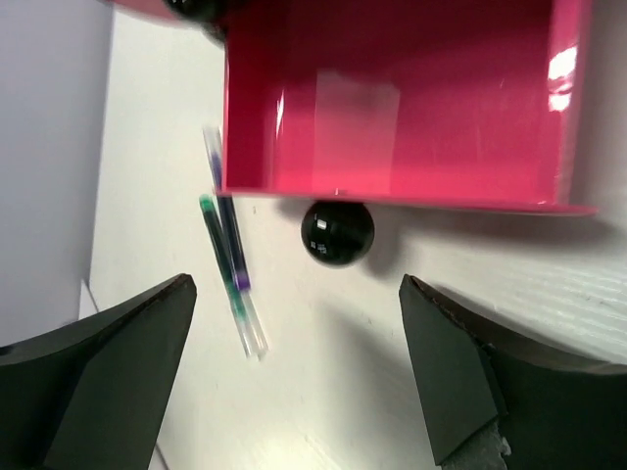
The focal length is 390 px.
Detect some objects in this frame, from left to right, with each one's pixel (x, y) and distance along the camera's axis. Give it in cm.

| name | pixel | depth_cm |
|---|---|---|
| purple pen | [212, 136] | 32.6 |
| green pen | [250, 331] | 26.6 |
| black ball | [335, 233] | 15.2 |
| pink box | [465, 104] | 13.7 |

